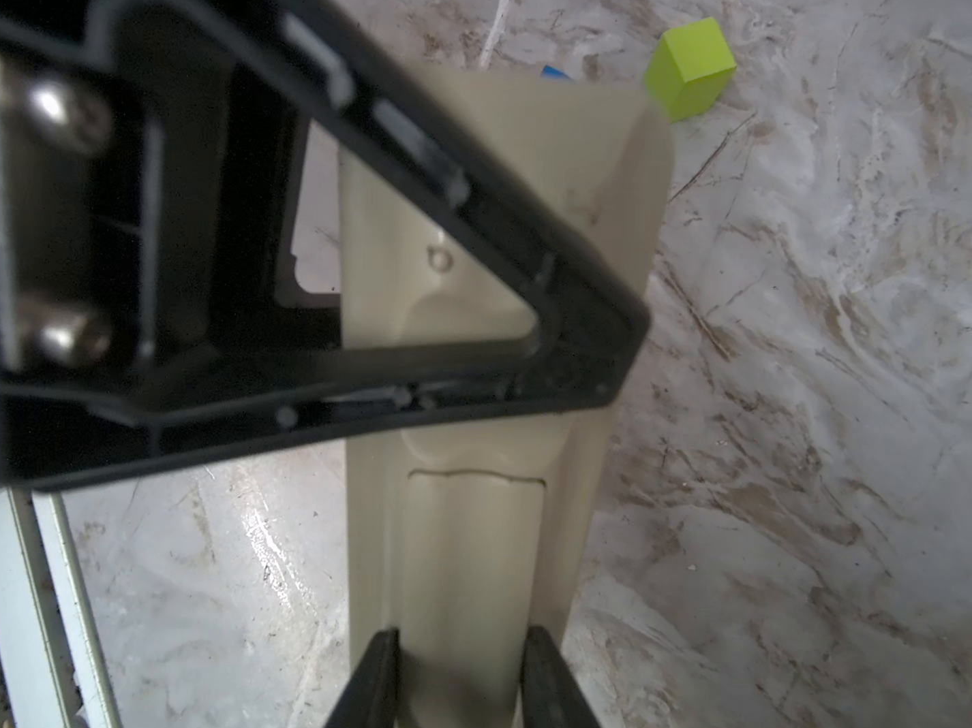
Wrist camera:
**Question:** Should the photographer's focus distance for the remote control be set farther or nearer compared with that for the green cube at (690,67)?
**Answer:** nearer

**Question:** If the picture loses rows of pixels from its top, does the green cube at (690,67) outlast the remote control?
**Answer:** no

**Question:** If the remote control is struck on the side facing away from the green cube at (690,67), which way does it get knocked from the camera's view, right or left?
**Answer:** right

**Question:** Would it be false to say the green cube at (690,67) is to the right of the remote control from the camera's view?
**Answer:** no

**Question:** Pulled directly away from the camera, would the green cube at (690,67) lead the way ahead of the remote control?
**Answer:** yes

